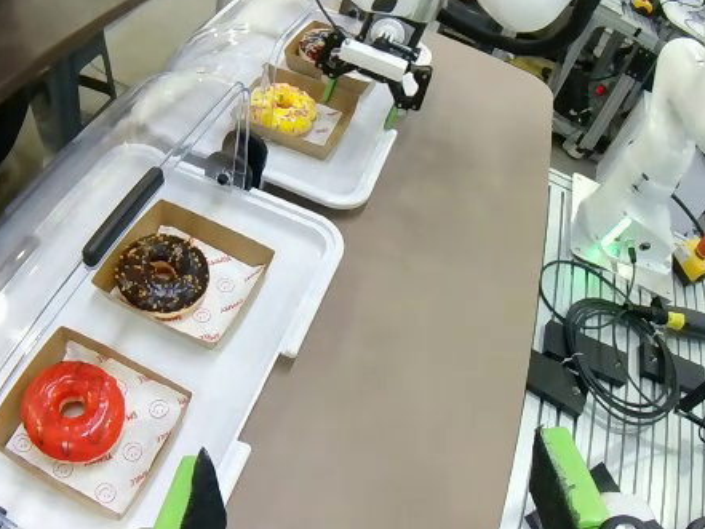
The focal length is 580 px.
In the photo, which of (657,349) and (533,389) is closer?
(533,389)

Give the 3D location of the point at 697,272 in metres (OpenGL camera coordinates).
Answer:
(0.675, -0.011, -0.997)

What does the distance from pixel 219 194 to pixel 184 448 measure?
0.967 ft

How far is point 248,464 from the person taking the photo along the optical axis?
1.604 feet

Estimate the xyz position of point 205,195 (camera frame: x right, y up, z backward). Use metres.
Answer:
(-0.165, 0.078, -0.638)

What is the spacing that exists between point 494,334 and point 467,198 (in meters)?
0.212

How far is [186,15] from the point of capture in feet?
8.210

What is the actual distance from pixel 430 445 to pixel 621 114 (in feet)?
8.198

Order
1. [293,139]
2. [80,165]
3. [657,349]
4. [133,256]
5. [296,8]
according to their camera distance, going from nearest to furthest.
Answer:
[80,165] → [133,256] → [296,8] → [293,139] → [657,349]

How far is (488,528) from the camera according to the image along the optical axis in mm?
505

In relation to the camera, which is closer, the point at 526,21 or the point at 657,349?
the point at 526,21

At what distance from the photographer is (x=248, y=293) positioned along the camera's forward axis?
0.583 m

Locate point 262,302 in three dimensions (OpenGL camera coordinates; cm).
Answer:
(-9.1, -3.9, -58.3)

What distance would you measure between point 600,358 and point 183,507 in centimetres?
84.8

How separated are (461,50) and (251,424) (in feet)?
2.669

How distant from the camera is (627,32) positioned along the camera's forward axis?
1.982 metres

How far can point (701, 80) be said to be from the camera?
725 mm

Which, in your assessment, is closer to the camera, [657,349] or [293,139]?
[293,139]

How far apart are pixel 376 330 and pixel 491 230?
0.785 ft

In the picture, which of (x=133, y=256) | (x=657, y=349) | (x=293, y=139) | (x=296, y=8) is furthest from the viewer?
(x=657, y=349)

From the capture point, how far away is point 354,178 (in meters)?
0.728

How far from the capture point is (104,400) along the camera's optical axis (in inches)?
17.67

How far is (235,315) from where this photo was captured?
55.4cm
